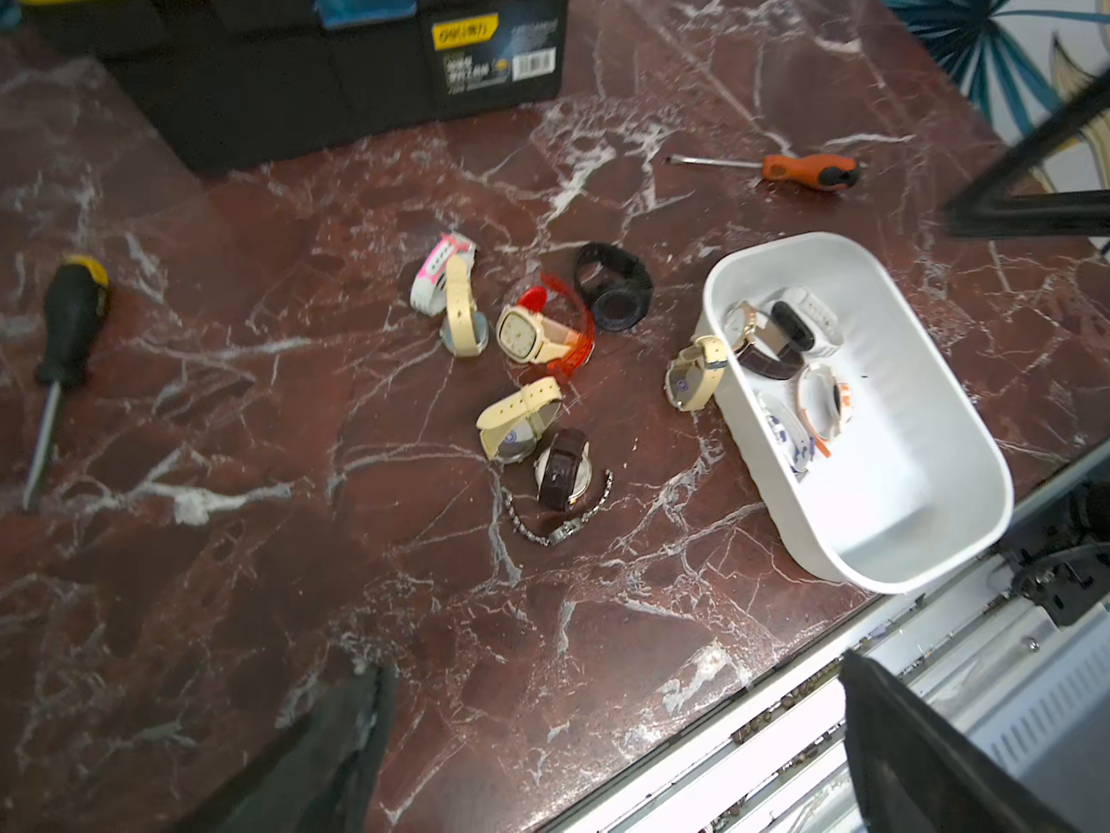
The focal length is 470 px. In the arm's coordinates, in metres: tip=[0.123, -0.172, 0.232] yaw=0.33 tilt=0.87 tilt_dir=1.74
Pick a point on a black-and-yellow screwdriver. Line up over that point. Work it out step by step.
Black-and-yellow screwdriver: pixel (78, 290)
Going straight down, the gripper lands at: (549, 637)
Gap right in the image: about -0.322 m
Gap up in the image: about 0.200 m
Image right, in the arm's axes = (cos(yaw), sin(yaw)) = (cos(0.33), sin(0.33)) = (0.946, 0.324)
Image up, in the arm's axes = (-sin(yaw), cos(yaw)) = (-0.324, 0.946)
Move = gap right * image right + gap up * image up = -0.322 * (0.946, 0.324) + 0.200 * (-0.324, 0.946) = (-0.369, 0.085) m
Goal = tip + move = (0.123, -0.172) + (-0.369, 0.085) = (-0.246, -0.087) m
Distance to move = sqrt((-0.369)^2 + 0.085^2) = 0.379 m
Already lined up (within 0.02 m)? 0.379 >= 0.02, so no
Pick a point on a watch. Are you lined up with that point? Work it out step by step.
Watch: pixel (693, 391)
Going straight down, the gripper lands at: (549, 637)
Gap right in the image: about 0.094 m
Gap up in the image: about 0.155 m
Image right, in the arm's axes = (cos(yaw), sin(yaw)) = (cos(0.33), sin(0.33)) = (0.946, 0.324)
Image up, in the arm's axes = (-sin(yaw), cos(yaw)) = (-0.324, 0.946)
Move = gap right * image right + gap up * image up = 0.094 * (0.946, 0.324) + 0.155 * (-0.324, 0.946) = (0.039, 0.177) m
Goal = tip + move = (0.123, -0.172) + (0.039, 0.177) = (0.162, 0.005) m
Distance to move = sqrt(0.039^2 + 0.177^2) = 0.181 m
Lined up (within 0.02 m)? 0.181 >= 0.02, so no
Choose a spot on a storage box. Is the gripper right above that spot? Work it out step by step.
Storage box: pixel (253, 85)
Going straight down, the gripper lands at: (549, 637)
Gap right in the image: about -0.233 m
Gap up in the image: about 0.344 m
Image right, in the arm's axes = (cos(yaw), sin(yaw)) = (cos(0.33), sin(0.33)) = (0.946, 0.324)
Image up, in the arm's axes = (-sin(yaw), cos(yaw)) = (-0.324, 0.946)
Move = gap right * image right + gap up * image up = -0.233 * (0.946, 0.324) + 0.344 * (-0.324, 0.946) = (-0.332, 0.250) m
Goal = tip + move = (0.123, -0.172) + (-0.332, 0.250) = (-0.209, 0.078) m
Distance to move = sqrt((-0.332)^2 + 0.250^2) = 0.416 m
Lined up (within 0.02 m)? 0.416 >= 0.02, so no
